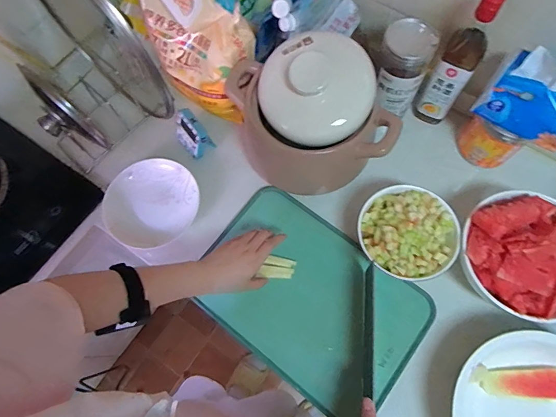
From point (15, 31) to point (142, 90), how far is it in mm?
227

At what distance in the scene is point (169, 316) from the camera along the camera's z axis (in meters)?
1.280

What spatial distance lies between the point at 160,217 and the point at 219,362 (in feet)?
2.686

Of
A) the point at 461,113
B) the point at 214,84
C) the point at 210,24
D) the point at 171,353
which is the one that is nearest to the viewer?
the point at 210,24

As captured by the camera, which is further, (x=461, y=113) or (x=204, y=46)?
(x=461, y=113)

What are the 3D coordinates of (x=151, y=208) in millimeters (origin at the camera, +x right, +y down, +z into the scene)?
(-232, 0, 676)

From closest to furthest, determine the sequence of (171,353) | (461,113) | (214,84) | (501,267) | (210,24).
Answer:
(501,267) → (210,24) → (214,84) → (461,113) → (171,353)

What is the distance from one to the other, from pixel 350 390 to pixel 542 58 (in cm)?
55.1

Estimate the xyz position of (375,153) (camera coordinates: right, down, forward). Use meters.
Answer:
(0.148, -0.084, 0.556)

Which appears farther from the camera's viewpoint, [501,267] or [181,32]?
[181,32]

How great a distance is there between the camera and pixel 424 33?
57.7 cm

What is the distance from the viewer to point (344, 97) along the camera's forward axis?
56.6 cm

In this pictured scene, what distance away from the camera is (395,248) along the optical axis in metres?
0.558

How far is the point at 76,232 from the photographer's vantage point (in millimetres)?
676

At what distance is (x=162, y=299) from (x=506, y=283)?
48.1 cm

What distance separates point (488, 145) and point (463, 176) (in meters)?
0.117

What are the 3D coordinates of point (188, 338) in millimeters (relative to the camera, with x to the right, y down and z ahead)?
(-313, 454, 1289)

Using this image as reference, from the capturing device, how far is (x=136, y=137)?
0.739 m

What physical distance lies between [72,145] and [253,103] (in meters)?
0.406

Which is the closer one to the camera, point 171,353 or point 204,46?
point 204,46

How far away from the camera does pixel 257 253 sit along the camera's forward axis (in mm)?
554

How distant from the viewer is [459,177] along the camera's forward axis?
724 mm

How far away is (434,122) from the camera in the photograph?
0.709 metres
